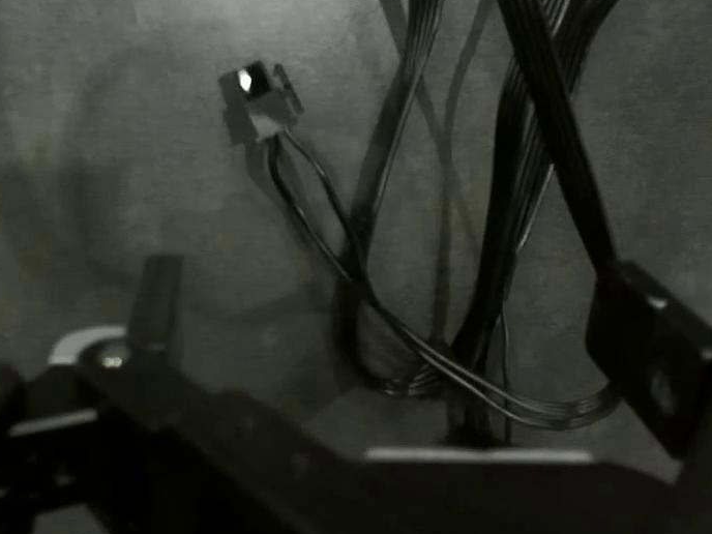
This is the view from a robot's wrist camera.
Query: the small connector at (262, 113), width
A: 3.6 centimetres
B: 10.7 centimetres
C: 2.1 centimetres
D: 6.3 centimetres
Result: C
